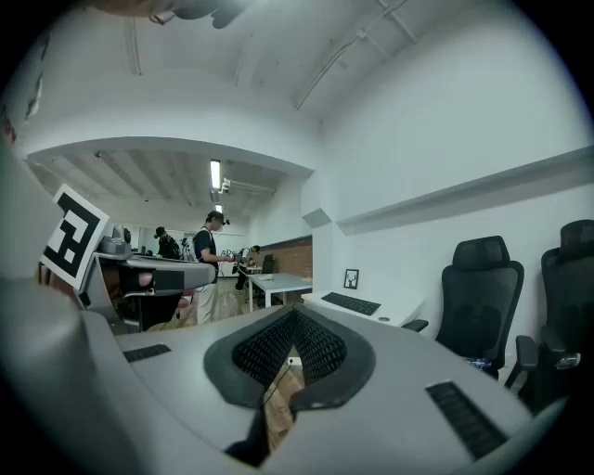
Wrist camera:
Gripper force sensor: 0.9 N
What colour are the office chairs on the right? Black
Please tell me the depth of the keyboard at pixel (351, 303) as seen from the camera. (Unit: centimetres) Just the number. 85.5
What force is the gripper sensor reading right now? The gripper force sensor reads 0.9 N.
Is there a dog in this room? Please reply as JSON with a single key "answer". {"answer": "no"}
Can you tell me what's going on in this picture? A fisheye view of a white-walled office shows a dark gripper over a grey desk, with chairs to the right and people near tables in the background.
